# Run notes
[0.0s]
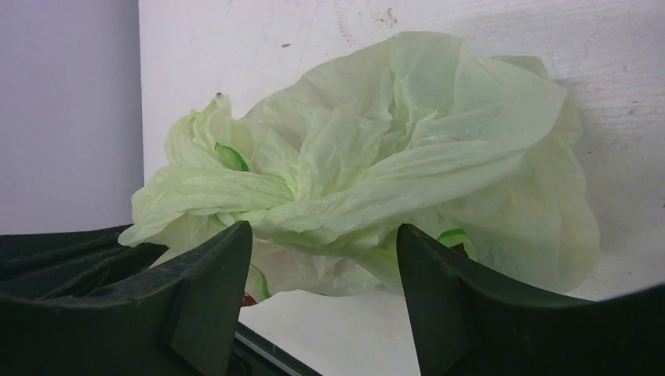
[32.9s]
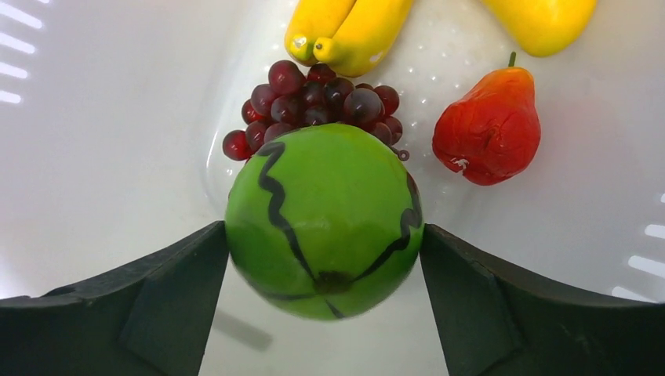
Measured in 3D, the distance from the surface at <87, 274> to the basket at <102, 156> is 6.3 cm.
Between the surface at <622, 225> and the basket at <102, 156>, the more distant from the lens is the surface at <622, 225>.
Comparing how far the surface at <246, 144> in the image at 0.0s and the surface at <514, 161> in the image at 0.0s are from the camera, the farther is the surface at <246, 144> in the image at 0.0s.
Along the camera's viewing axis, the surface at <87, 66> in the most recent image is 17.4 cm out.
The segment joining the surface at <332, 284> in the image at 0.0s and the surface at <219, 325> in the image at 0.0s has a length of 9.3 cm.
